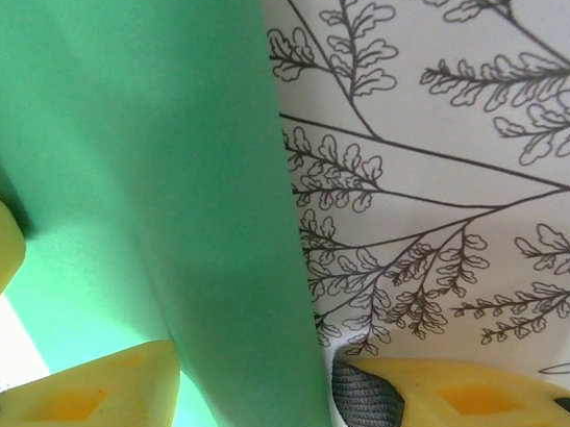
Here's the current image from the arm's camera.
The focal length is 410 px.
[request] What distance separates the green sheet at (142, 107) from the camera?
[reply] The z-distance from the camera to the green sheet at (142, 107) is 6.1 cm.
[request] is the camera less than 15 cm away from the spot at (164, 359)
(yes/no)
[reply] Yes.
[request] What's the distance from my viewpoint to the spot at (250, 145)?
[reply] Looking through the camera, the spot at (250, 145) is about 6.2 cm away.
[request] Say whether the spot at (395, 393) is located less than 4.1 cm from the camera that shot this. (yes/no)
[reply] No.
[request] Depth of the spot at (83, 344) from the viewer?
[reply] The distance from the camera to the spot at (83, 344) is 10.4 cm.
